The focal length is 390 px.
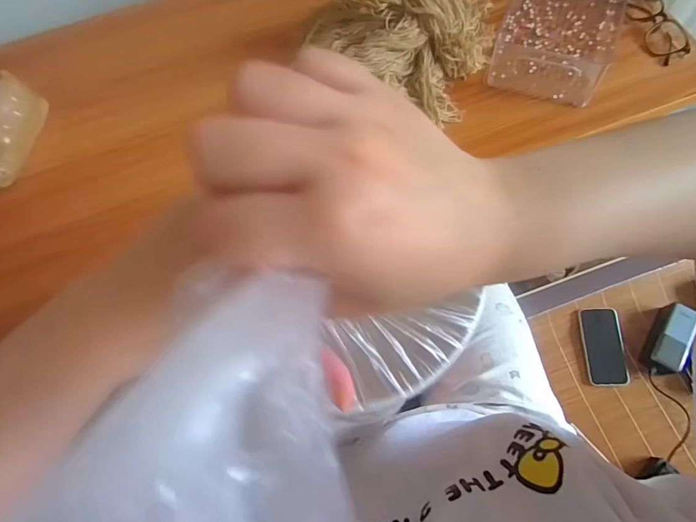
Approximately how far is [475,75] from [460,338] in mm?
518

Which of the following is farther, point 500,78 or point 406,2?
point 500,78

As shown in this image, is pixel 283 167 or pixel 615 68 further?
pixel 615 68

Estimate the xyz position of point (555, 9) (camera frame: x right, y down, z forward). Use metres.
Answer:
(0.337, -0.406, 0.608)

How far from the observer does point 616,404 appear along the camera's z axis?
0.686m

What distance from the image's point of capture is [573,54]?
565 millimetres

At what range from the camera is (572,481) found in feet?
0.799

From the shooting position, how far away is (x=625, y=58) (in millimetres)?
552

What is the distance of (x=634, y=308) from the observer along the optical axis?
2.470 feet

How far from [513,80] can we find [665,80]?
22.3cm

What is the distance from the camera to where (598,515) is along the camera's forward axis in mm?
214

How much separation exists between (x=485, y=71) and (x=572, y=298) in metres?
0.458

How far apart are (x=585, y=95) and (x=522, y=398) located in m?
0.449

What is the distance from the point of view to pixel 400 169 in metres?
0.136

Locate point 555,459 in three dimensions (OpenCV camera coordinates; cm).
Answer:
(14.5, 13.8, 26.0)

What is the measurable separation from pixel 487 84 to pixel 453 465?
0.518m

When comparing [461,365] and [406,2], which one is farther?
[461,365]

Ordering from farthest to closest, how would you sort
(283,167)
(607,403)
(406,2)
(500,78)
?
(607,403)
(500,78)
(406,2)
(283,167)

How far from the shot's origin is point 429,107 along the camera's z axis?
54.8 cm

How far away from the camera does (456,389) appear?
0.605 m

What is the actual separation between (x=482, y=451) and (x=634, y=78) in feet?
1.875

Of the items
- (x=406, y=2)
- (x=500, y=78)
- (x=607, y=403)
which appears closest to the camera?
(x=406, y=2)

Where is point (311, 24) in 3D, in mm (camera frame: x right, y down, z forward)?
(-49, -345, 583)
